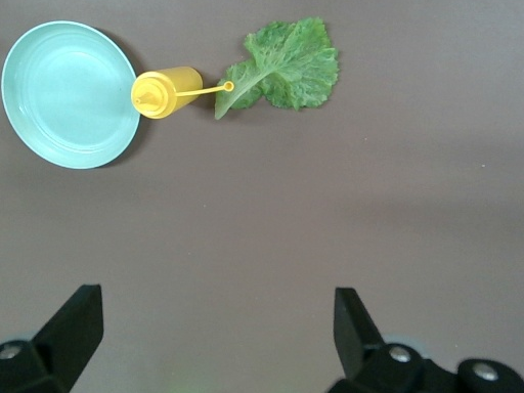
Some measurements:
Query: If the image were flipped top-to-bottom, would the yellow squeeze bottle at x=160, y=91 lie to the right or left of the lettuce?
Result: left
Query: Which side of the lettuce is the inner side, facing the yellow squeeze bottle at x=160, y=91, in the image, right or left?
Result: left
